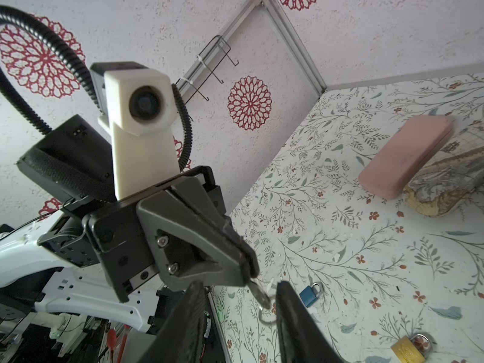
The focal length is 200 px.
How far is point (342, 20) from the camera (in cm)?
54.0
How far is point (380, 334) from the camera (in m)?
0.28
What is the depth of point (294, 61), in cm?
74.5
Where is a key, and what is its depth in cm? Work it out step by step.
Pixel: (255, 290)
Endpoints: (249, 281), (270, 308)
Size in the image = sqrt((270 - 249)^2 + (308 - 281)^2) = 34 px
Physical size ≈ 1.8 cm
Depth = focal length * physical size / size in the image = 200 * 1.8 / 34 = 10.6 cm
